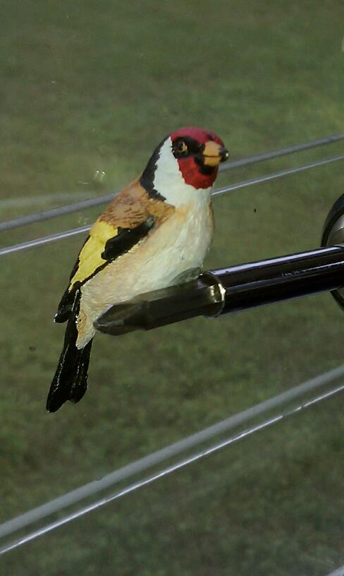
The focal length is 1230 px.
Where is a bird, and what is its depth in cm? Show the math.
Pixel: (139, 246)
Endpoints: (46, 409), (213, 133)
Span in pixels = sqrt((213 - 46)**2 + (409 - 133)**2) = 323 px
Physical span ~ 10.8 cm
Distance from the camera = focal length * physical span / span in pixels = 1230 * 10.8 / 323 = 41.1 cm
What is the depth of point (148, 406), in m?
0.601
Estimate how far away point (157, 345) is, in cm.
60.9
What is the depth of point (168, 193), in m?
0.409
